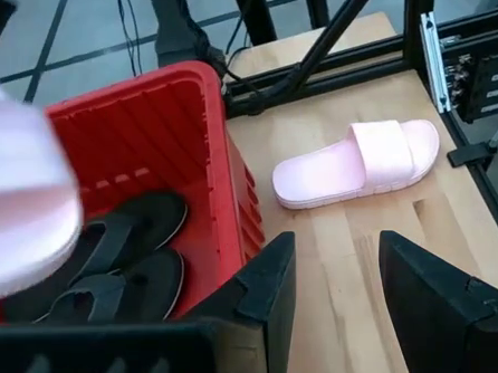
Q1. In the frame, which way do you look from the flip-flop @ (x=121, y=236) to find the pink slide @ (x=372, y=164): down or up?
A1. up

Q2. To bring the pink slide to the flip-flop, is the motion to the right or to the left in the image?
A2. left

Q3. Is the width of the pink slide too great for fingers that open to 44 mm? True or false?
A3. true

